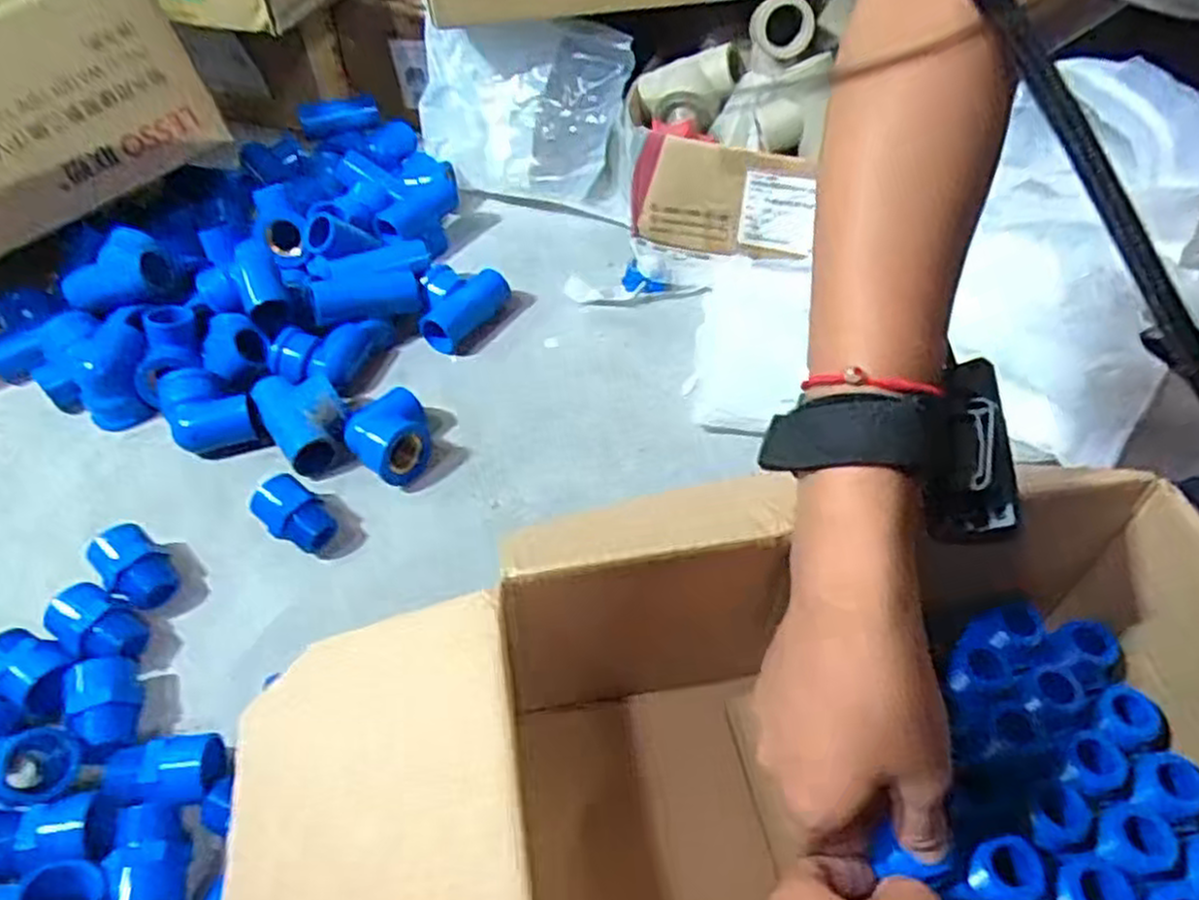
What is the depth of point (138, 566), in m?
0.419
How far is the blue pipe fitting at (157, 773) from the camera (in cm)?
36.3
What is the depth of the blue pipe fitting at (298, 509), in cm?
46.2
